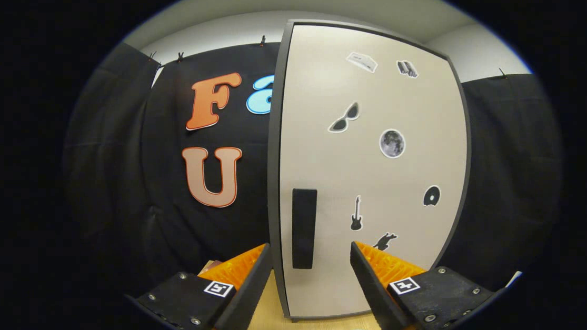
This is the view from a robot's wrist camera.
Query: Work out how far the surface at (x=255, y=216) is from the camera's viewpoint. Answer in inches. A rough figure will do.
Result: About 28 inches
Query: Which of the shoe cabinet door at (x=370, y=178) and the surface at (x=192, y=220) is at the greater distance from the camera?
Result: The surface at (x=192, y=220)
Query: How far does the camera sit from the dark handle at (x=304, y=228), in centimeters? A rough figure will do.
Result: About 21 centimeters
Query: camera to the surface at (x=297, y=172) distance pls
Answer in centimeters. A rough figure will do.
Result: About 22 centimeters
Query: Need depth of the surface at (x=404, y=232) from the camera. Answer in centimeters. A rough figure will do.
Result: About 22 centimeters
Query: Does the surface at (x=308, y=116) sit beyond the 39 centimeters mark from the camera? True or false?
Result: False
